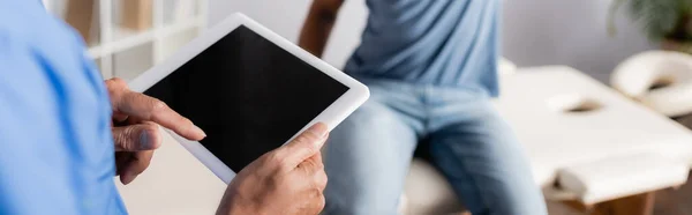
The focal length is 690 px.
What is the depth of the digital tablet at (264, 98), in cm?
79.2
